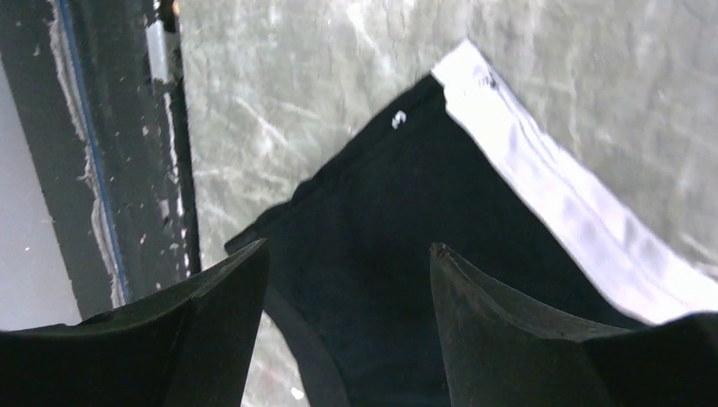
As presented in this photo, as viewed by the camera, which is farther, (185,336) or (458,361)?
(458,361)

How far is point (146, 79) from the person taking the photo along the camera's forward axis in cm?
21.0

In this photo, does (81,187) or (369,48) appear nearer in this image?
(369,48)

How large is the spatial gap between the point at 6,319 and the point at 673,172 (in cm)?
52.5

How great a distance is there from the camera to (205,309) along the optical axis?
3.53 inches

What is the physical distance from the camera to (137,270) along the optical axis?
0.28 meters

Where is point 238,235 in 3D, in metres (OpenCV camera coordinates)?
(-0.074, 0.020, 0.234)

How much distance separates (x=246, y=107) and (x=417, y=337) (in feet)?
0.52

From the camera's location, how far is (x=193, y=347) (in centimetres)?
8.4

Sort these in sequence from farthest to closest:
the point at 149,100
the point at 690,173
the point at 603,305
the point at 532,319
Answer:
the point at 149,100 → the point at 603,305 → the point at 690,173 → the point at 532,319

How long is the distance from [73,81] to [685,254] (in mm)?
330

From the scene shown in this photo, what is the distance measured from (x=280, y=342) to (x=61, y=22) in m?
0.23

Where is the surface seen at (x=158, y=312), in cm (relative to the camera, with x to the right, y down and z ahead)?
(-4.2, 2.3, 7.9)

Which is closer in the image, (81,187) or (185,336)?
(185,336)

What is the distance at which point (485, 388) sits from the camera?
81 millimetres

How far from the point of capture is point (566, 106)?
156mm

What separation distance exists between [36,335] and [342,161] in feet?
0.52

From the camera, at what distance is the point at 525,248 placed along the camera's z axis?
0.18 metres

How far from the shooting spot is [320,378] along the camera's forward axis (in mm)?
253

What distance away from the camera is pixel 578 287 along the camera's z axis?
7.00 inches

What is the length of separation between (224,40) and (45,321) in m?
0.33

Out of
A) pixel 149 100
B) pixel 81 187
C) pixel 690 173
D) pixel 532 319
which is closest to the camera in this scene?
pixel 532 319

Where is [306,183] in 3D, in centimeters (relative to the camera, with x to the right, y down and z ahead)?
(-2.9, -1.1, 20.7)
